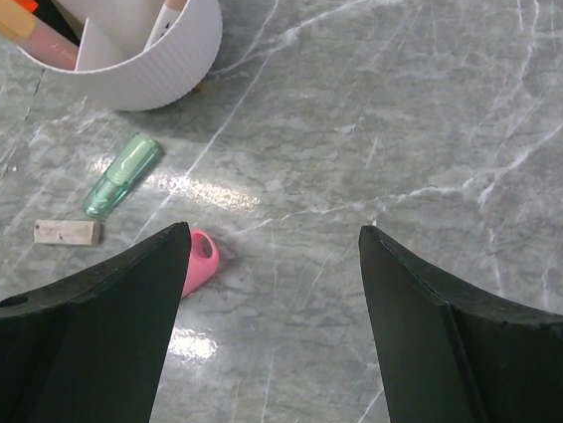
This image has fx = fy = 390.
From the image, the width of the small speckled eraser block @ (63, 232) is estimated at 20 millimeters.
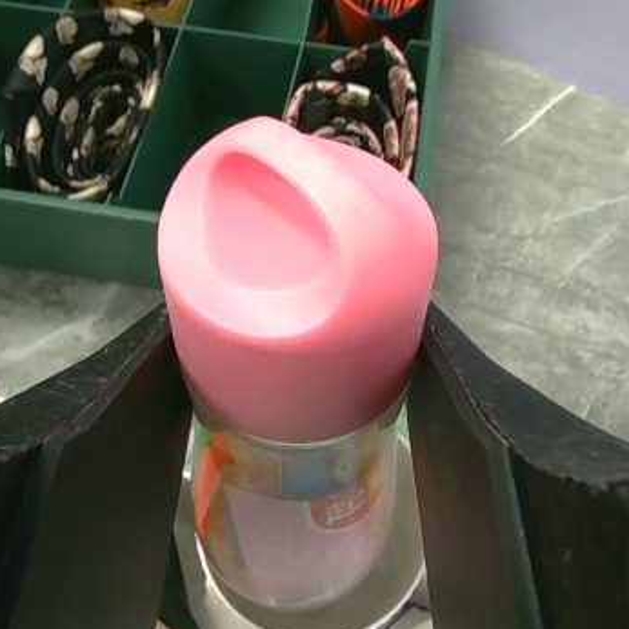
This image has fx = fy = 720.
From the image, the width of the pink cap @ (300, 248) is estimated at 43 millimeters.
